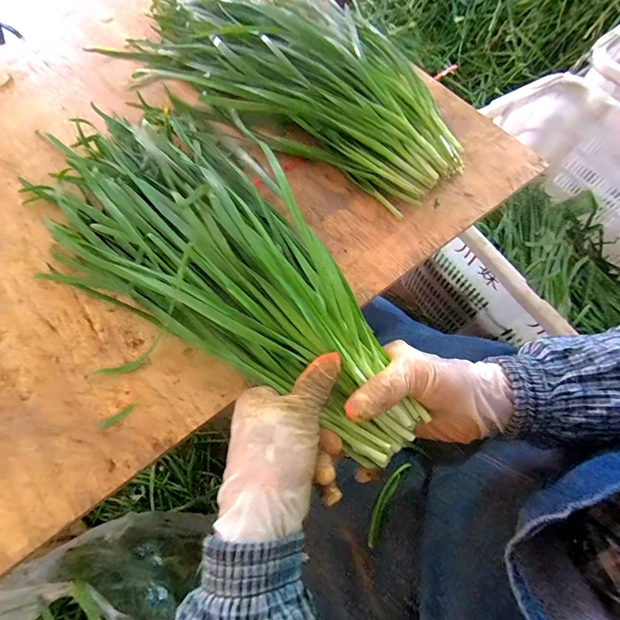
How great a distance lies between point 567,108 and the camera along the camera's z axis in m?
0.74

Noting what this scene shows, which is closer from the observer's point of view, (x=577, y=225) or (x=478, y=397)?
(x=478, y=397)

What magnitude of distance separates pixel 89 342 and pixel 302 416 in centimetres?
22.1

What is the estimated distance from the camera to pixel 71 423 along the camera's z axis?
277 millimetres

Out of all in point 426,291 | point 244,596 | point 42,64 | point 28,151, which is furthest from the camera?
point 426,291

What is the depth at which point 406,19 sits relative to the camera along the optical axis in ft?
3.80

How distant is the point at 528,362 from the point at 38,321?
0.42 meters

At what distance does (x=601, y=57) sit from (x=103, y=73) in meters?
1.00

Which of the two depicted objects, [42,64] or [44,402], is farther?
[42,64]

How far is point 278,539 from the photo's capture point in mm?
170

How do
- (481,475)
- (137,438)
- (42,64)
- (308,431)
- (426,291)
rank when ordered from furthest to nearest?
(426,291) → (42,64) → (481,475) → (137,438) → (308,431)

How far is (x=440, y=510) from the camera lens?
0.31 m

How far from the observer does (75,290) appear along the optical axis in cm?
32.2

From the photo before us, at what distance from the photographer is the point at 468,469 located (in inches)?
12.20

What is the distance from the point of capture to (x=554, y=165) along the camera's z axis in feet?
2.81

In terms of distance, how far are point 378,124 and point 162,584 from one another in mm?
537

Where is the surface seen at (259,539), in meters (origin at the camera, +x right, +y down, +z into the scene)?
(-0.025, 0.112, 0.164)

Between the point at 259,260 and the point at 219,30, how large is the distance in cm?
37.1

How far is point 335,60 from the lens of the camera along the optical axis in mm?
370

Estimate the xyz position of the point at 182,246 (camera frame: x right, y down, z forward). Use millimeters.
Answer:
(-107, -53, 282)

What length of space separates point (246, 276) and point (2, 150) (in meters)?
0.36

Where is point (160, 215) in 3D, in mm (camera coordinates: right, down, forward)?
(-133, -84, 298)

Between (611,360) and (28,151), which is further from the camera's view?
(28,151)
